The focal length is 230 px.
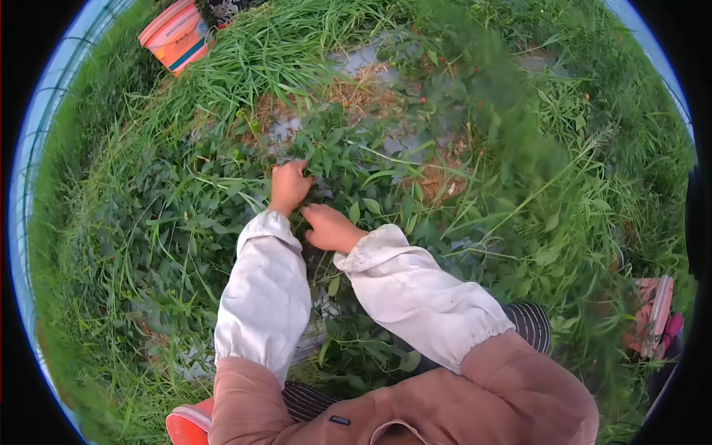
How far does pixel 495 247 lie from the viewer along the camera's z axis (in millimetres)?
554

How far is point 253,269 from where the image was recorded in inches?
12.20

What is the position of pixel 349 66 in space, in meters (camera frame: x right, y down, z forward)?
(-0.028, -0.572, 0.688)

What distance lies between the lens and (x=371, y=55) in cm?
66.0

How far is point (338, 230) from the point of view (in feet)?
1.30

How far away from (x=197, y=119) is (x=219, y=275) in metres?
0.54

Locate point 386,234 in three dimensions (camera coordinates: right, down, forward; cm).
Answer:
(4.7, 1.8, 36.8)

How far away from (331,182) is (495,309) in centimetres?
43.4

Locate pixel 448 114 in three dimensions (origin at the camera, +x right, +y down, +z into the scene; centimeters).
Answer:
(27.8, -33.4, 60.4)

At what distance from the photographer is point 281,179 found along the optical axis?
0.42 m

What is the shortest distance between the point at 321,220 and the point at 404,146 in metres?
0.34

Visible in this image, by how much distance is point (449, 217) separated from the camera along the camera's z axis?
485 mm

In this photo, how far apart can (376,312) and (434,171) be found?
0.43m

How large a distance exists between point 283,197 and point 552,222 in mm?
635

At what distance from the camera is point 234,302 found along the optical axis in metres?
0.27

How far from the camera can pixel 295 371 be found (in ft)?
1.77

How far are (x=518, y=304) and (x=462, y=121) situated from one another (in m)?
0.52

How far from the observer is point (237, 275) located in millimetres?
301
